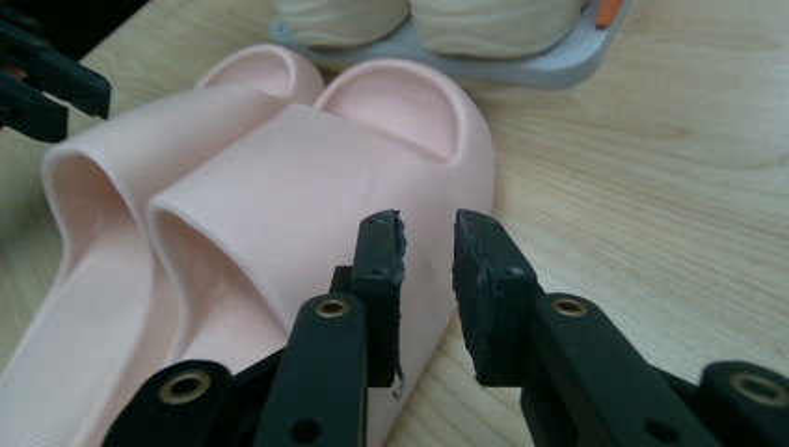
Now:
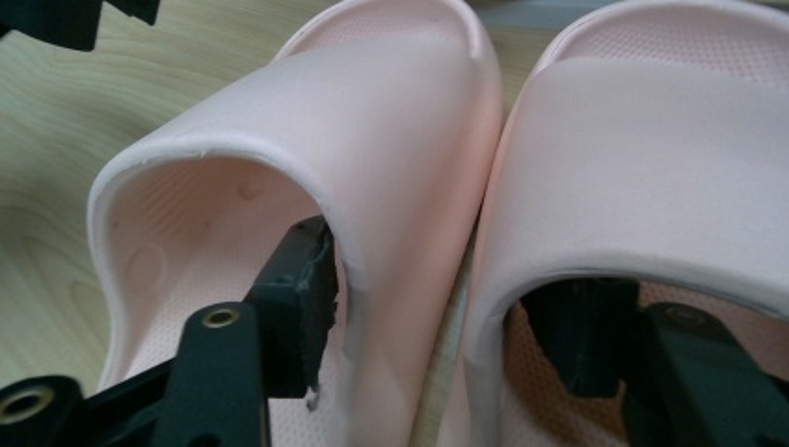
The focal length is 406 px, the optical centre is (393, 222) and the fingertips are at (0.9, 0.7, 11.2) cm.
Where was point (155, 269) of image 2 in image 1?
[93, 219]
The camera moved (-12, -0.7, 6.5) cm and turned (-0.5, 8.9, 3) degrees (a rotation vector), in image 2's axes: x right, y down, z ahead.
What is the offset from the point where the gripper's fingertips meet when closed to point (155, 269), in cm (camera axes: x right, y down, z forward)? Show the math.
In image 1: (93, 219)
Lens distortion: small
Corrected for the turn = (93, 219) rotated by (0.5, -8.9, -3) degrees = (-18, 235)
Shift in x = -18 - 155 = -173 px
Pixels from centre = -18 - 393 = -411 px
Depth = (focal length * move right - pixels from centre * move ahead) / shift = (406 * (-12) - (-411) * 6.5) / (-173) = (-4872 - (-2671.5)) / (-173) = -2200.5 / (-173) = 12.7 cm
Right of the camera = (x - centre x) * depth / focal length = (155 - 393) * 12.7 / 406 = -7.4 cm
Down from the camera = (y - centre y) * depth / focal length = (269 - 222) * 12.7 / 406 = 1.5 cm
Offset = (right, down, depth) - fingertips = (-7.4, 1.5, 12.7) - (0.9, 0.7, 11.2) = (-8.3, 0.8, 1.5) cm
If I closed now, would that point be between the fingertips? no
